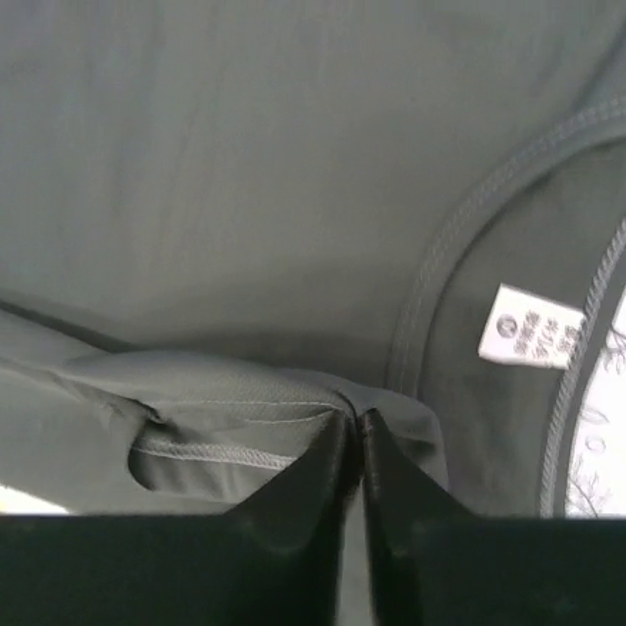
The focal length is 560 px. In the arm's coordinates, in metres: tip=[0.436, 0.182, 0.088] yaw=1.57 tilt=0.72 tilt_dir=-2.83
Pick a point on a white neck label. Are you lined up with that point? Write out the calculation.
White neck label: at (529, 325)
Spot straight below the gripper: (404, 365)
Gap right in the picture ≈ 0.044 m
Gap up in the picture ≈ 0.017 m
Picture right, in the arm's axes = (cos(yaw), sin(yaw)) = (cos(1.57), sin(1.57)) = (0.001, 1.000)
Picture up, in the arm's axes = (-sin(yaw), cos(yaw)) = (-1.000, 0.001)
Move = gap right · picture right + gap up · picture up = 0.044 · (0.001, 1.000) + 0.017 · (-1.000, 0.001) = (-0.017, 0.044) m
Target = tip + move = (0.436, 0.182) + (-0.017, 0.044) = (0.419, 0.226) m
Distance to move = √((-0.017)² + 0.044²) = 0.047 m
Lined up (within 0.02 m)? 0.047 ≥ 0.02, so no
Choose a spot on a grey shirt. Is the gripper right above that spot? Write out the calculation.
Grey shirt: at (188, 173)
Spot straight below the gripper: (404, 365)
Gap right in the picture ≈ -0.087 m
Gap up in the picture ≈ 0.073 m
Picture right, in the arm's axes = (cos(yaw), sin(yaw)) = (cos(1.57), sin(1.57)) = (0.001, 1.000)
Picture up, in the arm's axes = (-sin(yaw), cos(yaw)) = (-1.000, 0.001)
Move = gap right · picture right + gap up · picture up = -0.087 · (0.001, 1.000) + 0.073 · (-1.000, 0.001) = (-0.073, -0.087) m
Target = tip + move = (0.436, 0.182) + (-0.073, -0.087) = (0.363, 0.095) m
Distance to move = √((-0.073)² + (-0.087)²) = 0.114 m
Lined up (within 0.02 m)? 0.114 ≥ 0.02, so no
